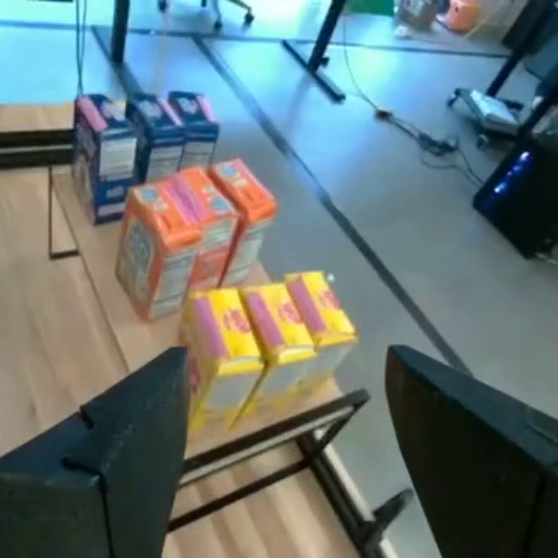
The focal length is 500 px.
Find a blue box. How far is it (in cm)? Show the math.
Location: (104, 154)
Edge pixels: (105, 96), (105, 220)
Span in pixels = 220 − 96 = 124 px
Real span ≈ 13.4 cm
Depth = focal length × real span / span in pixels = 500 × 13.4 / 124 = 54.0 cm
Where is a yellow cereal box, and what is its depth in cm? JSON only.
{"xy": [225, 365], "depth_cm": 35.5}
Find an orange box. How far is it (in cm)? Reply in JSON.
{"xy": [197, 196], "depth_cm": 47.1}
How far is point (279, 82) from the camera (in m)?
3.281
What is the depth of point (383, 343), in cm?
199.2
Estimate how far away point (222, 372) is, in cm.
35.6
